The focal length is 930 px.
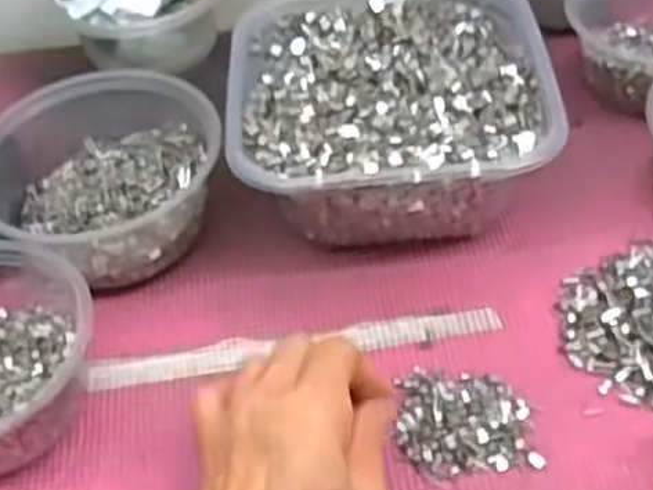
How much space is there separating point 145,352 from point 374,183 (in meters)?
0.151

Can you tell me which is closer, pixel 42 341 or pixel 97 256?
pixel 42 341

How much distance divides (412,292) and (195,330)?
0.118m

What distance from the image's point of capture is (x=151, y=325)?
1.647ft

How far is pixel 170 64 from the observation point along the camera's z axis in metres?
0.630

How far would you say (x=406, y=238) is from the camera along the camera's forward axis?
0.503 metres

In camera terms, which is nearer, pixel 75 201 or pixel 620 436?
pixel 620 436

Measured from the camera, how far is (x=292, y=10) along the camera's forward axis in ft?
1.866

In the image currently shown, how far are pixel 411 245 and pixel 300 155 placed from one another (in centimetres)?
8.4

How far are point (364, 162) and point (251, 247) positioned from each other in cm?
9.3

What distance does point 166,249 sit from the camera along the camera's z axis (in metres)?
0.501

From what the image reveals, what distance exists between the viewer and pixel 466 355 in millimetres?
465

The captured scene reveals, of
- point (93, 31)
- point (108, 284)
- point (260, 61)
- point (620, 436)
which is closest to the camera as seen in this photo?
point (620, 436)

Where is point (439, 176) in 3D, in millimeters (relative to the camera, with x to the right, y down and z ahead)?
(56, -34, 460)

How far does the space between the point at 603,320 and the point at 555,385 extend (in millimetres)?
42

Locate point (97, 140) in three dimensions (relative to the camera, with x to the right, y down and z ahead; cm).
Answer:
(-14.0, -6.4, 56.9)

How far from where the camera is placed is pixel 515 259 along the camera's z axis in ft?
1.649

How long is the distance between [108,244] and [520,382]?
226mm

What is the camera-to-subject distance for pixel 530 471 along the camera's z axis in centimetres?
42.0

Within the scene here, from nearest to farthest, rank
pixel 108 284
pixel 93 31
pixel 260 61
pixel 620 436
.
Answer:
pixel 620 436, pixel 108 284, pixel 260 61, pixel 93 31

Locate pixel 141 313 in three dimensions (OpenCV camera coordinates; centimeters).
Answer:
(-10.0, 3.7, 50.4)

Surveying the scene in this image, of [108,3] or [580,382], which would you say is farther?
[108,3]

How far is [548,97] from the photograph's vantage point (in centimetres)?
48.1
